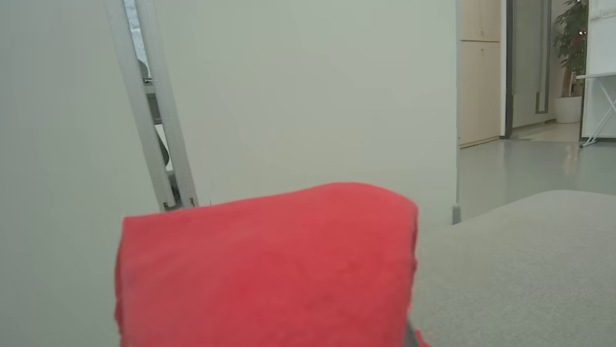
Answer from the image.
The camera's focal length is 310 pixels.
<question>Camera distance of point (522, 321)? I need it in inches.</question>
<answer>14.4 in</answer>
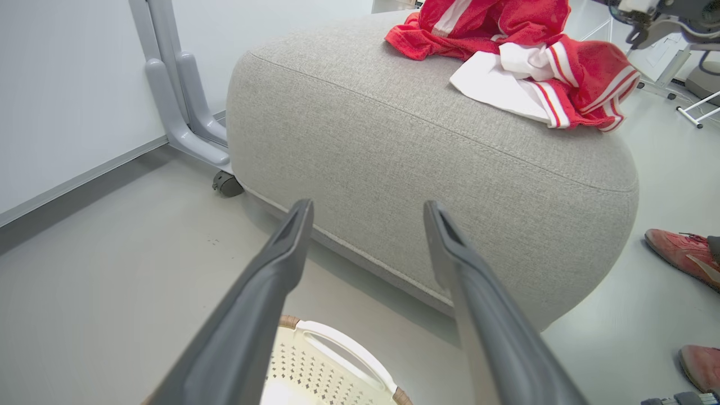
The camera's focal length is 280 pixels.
<question>Camera distance of point (640, 297)? I need it in inches.</question>
<answer>22.2 in</answer>
